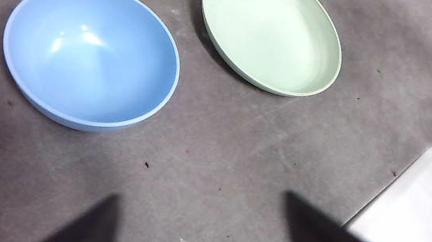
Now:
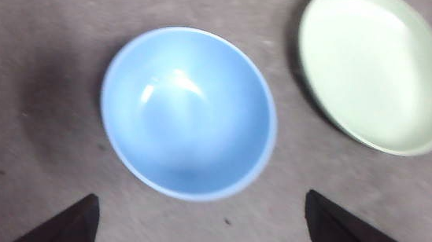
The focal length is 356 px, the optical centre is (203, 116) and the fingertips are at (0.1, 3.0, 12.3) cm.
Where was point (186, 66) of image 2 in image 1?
[92, 21]
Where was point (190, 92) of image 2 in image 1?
[98, 46]
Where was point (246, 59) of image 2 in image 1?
[151, 12]
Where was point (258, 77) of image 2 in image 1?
[163, 27]
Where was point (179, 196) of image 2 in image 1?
[88, 124]
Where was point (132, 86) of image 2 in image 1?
[38, 37]
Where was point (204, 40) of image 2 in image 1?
out of view
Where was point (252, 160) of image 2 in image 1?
[162, 98]
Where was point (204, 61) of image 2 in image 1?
[110, 16]
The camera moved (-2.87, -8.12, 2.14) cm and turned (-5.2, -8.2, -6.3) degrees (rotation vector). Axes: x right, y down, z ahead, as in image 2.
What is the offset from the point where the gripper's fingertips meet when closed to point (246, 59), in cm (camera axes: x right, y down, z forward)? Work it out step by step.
Match in image 1: (151, 12)
Lens distortion: small
Without the rotation = (151, 12) rotated by (5.2, 8.2, 6.3) degrees = (215, -26)
Shift in y = -26 − 59 = -85 px
Pixels from centre = -26 − 116 = -142 px
Depth = (focal length × move down − pixels from centre × move ahead) / shift = (356 × (-8.12) − (-142) × 2.14) / (-85) = (-2890.72 − (-303.88)) / (-85) = -2586.84 / (-85) = 30.4 cm
Right of the camera = (x − centre x) × depth / focal length = (246 − 203) × 30.4 / 356 = 3.7 cm
Down from the camera = (y − centre y) × depth / focal length = (59 − 116) × 30.4 / 356 = -4.9 cm
From the fingertips = (right, down, depth) − fingertips = (3.7, -4.9, 30.4) − (0.1, 3.0, 12.3) = (3.6, -7.9, 18.1) cm
Between the fingers? no
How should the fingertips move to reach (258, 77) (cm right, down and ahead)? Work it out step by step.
Match in image 1: (163, 27)
Lens distortion: small
Without the rotation = (163, 27) rotated by (5.2, 8.2, 6.3) degrees = (226, -9)
Shift in y = -9 − 77 = -86 px
Pixels from centre = -9 − 116 = -125 px
Depth = (focal length × move down − pixels from centre × move ahead) / shift = (356 × (-8.12) − (-125) × 2.14) / (-86) = (-2890.72 − (-267.5)) / (-86) = -2623.22 / (-86) = 30.5 cm
Right of the camera = (x − centre x) × depth / focal length = (258 − 203) × 30.5 / 356 = 4.7 cm
Down from the camera = (y − centre y) × depth / focal length = (77 − 116) × 30.5 / 356 = -3.3 cm
From the fingertips = (right, down, depth) − fingertips = (4.7, -3.3, 30.5) − (0.1, 3.0, 12.3) = (4.6, -6.3, 18.2) cm
Between the fingers? no
